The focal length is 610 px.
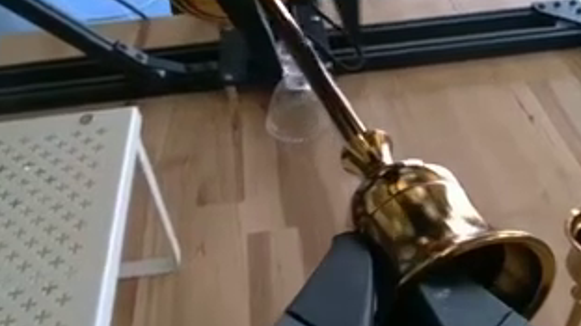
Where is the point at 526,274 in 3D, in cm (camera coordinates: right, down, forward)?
(4.0, 1.9, 10.0)

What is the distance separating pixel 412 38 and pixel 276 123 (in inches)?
8.66

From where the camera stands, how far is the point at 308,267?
0.49 meters

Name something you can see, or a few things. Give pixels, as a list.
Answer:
- tall gold candle stick holder (310, 71)

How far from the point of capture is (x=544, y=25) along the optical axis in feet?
2.36

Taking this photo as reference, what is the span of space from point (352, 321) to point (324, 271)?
17mm

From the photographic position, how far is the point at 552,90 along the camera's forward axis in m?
0.64

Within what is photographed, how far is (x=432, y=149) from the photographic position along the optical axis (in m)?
0.58

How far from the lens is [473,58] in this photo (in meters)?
0.70

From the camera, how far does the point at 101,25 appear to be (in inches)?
31.35

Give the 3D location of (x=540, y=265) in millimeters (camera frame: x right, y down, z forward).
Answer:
(42, 17, 99)

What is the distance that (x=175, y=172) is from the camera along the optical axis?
1.955 feet

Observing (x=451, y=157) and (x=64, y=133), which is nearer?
(x=64, y=133)

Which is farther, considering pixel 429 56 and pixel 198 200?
pixel 429 56

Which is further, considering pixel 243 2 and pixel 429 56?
pixel 429 56

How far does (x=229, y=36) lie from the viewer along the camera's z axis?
724 millimetres

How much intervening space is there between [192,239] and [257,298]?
0.09m
